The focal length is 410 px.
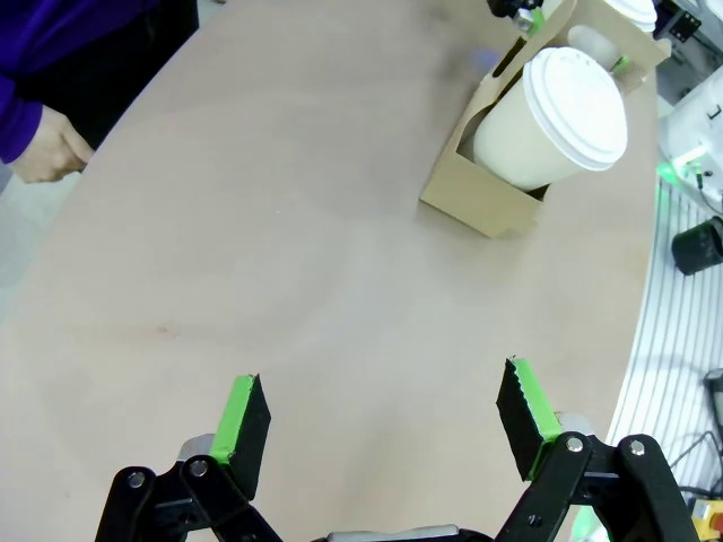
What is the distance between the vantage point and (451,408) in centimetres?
33.9

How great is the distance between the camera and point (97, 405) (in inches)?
11.86

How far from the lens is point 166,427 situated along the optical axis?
0.31 m

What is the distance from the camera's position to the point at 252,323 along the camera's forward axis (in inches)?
13.31

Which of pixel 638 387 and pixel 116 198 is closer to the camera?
pixel 116 198

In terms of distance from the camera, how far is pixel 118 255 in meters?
0.34

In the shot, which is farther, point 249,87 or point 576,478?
point 249,87

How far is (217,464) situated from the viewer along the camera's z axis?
0.09 meters

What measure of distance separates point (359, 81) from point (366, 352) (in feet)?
0.94

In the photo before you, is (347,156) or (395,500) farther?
(347,156)

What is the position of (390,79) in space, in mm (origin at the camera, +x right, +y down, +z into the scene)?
(32, -219, 418)

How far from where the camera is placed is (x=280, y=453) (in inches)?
12.36

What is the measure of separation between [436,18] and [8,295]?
162.6 centimetres

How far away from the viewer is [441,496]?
319mm

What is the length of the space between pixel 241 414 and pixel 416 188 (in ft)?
1.03

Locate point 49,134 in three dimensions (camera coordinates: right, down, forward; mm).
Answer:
(-363, -165, 356)

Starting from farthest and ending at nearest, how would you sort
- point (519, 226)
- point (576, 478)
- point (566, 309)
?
point (566, 309) → point (519, 226) → point (576, 478)

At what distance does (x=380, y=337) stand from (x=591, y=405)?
230 millimetres

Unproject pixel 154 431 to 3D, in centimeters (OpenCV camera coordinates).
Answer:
(-17.8, 13.3, 30.4)

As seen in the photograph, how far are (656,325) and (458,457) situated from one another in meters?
0.46

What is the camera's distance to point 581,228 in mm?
402

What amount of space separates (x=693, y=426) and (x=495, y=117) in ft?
2.15

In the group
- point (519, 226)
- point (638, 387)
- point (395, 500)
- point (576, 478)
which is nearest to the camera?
point (576, 478)
